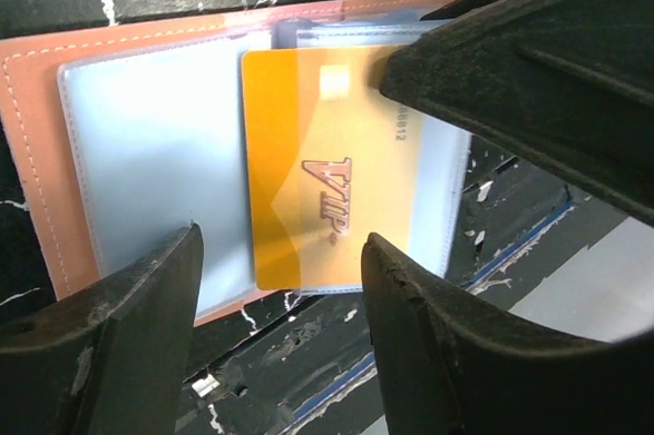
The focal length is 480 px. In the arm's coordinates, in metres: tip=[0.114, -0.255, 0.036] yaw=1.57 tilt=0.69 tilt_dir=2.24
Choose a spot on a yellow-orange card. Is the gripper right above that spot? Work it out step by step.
Yellow-orange card: at (331, 137)
Going straight down, the gripper lands at: (255, 218)
Error right in the picture ~ 0.021 m
Error up in the picture ~ 0.028 m
Picture right, in the arm's axes = (cos(yaw), sin(yaw)) = (cos(1.57), sin(1.57)) = (0.001, 1.000)
Picture up, in the arm's axes = (-sin(yaw), cos(yaw)) = (-1.000, 0.001)
Move = error right * picture right + error up * picture up = 0.021 * (0.001, 1.000) + 0.028 * (-1.000, 0.001) = (-0.028, 0.021) m
New position = tip + move = (0.114, -0.255) + (-0.028, 0.021) = (0.086, -0.234) m
Length of the move = sqrt((-0.028)**2 + 0.021**2) = 0.035 m
Lined up (within 0.02 m)? 0.035 >= 0.02, so no
